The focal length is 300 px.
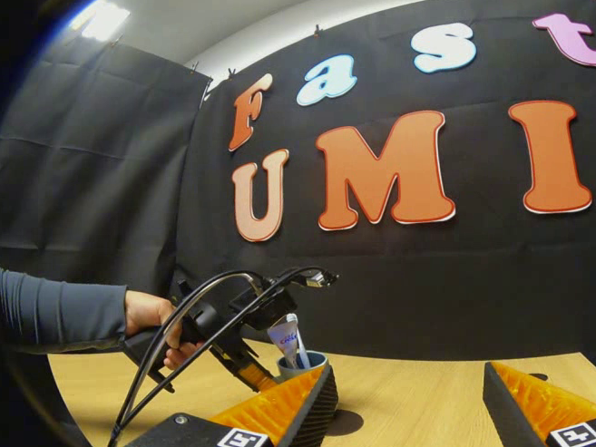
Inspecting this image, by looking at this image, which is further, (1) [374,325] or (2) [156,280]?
(2) [156,280]

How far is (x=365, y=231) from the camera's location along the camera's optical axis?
69.6cm

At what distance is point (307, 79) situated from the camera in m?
0.909

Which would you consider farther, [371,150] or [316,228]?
[316,228]

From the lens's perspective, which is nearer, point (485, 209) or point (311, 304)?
point (485, 209)

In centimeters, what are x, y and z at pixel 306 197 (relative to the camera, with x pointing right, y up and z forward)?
(2.1, 8.3, 83.0)

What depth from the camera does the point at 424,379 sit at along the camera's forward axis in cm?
45.1

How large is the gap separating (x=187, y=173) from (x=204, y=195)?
0.553 feet

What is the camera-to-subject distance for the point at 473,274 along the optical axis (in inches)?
20.43

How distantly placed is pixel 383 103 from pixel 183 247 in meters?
0.982

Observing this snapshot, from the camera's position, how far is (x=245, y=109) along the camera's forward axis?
1122 mm

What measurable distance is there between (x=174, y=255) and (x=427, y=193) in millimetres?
1049

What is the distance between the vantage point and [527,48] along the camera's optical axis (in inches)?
17.57

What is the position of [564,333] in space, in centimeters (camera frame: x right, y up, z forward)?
(52.3, -26.1, 37.0)

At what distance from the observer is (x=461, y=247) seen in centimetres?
53.9

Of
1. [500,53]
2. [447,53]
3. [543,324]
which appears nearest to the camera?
[543,324]

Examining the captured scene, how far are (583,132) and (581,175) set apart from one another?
0.385 ft

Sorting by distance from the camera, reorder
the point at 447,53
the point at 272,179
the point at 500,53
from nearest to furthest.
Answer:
the point at 500,53 → the point at 447,53 → the point at 272,179

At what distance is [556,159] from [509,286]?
328mm

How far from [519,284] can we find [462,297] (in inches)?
5.14

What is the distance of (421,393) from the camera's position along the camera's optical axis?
1.281 feet

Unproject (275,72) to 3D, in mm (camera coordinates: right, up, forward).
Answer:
(-151, 682, 1048)

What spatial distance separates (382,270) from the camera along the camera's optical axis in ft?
2.169
